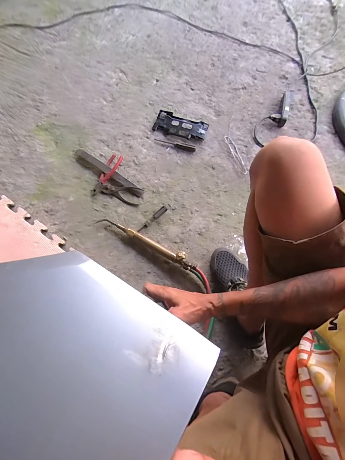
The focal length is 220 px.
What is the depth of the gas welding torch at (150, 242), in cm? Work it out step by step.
Opposite edges: (102, 219), (195, 267)
Actual span across the view ≈ 32.9 cm
Span in the image = √((195 - 102)² + (267 - 219)²) = 105 px
Depth = focal length × actual span / span in the image = 220 × 32.9 / 105 = 68.9 cm
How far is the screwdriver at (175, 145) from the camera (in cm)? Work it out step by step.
Opposite edges: (154, 138), (195, 150)
Actual span across the view ≈ 16.3 cm
Span in the image = √((195 - 154)² + (150 - 138)²) = 43 px
Depth = focal length × actual span / span in the image = 220 × 16.3 / 43 = 83.4 cm
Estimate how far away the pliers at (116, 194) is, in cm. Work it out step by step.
Opposite edges: (92, 195), (139, 204)
Actual span across the view ≈ 16.8 cm
Span in the image = √((139 - 92)² + (204 - 195)²) = 48 px
Depth = focal length × actual span / span in the image = 220 × 16.8 / 48 = 77.0 cm
